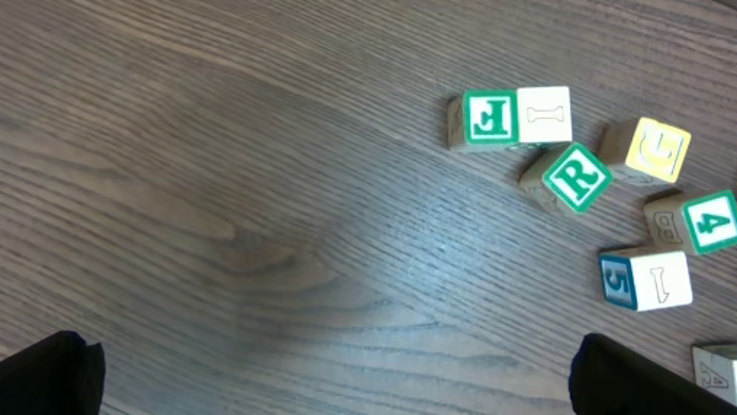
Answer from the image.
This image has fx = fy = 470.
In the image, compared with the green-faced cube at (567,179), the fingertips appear lower.
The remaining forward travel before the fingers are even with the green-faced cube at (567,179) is 0.162 m.
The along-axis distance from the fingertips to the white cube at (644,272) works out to 0.137 m.
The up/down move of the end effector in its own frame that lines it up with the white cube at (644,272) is 0.077 m down.
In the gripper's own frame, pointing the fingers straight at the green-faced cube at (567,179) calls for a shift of 0.136 m right and 0.033 m down.
